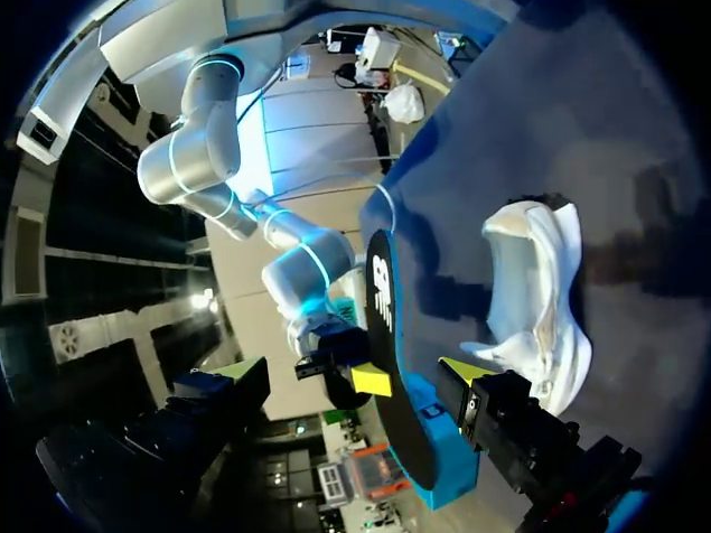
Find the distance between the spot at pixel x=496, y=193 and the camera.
Roughly 11.9 in.
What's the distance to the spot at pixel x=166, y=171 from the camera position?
Roughly 10.1 in.
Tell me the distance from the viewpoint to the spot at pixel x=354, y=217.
Roughly 87.6 in.
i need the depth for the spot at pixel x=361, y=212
Roughly 39.3 in.
